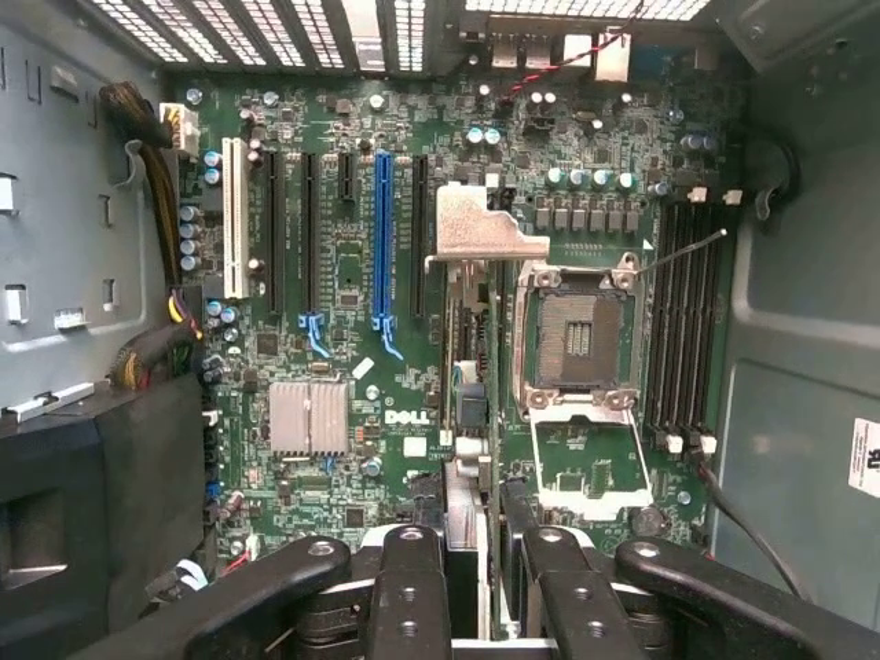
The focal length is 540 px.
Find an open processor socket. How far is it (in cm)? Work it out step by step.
Pixel: (578, 336)
Edges: (575, 269), (585, 520)
Span in pixels = √((585 − 575)² + (520 − 269)²) = 251 px
Actual span ≈ 13.9 cm
Distance = focal length × actual span ÷ span in pixels = 540 × 13.9 ÷ 251 = 29.9 cm
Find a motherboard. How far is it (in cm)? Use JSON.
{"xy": [344, 454], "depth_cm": 32.1}
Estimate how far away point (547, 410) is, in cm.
31.6
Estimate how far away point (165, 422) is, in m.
0.253
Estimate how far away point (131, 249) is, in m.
0.268
